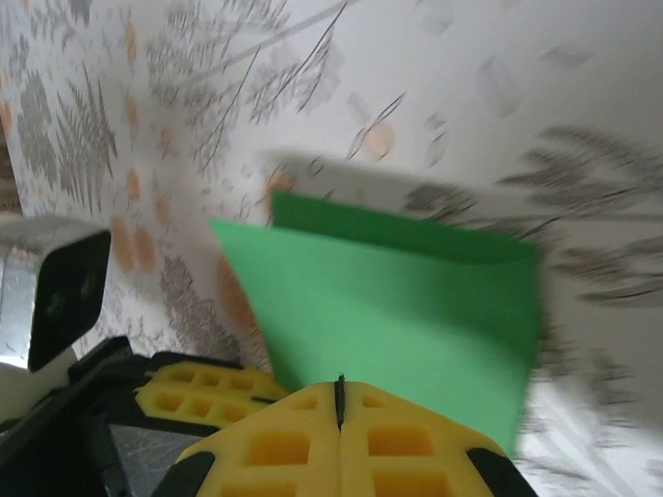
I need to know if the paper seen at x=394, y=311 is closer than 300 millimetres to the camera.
yes
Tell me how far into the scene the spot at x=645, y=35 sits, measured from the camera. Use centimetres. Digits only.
6.9
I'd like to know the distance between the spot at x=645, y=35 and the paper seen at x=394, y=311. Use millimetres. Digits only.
83
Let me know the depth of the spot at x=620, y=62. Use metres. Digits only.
0.072
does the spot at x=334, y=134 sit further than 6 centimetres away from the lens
yes
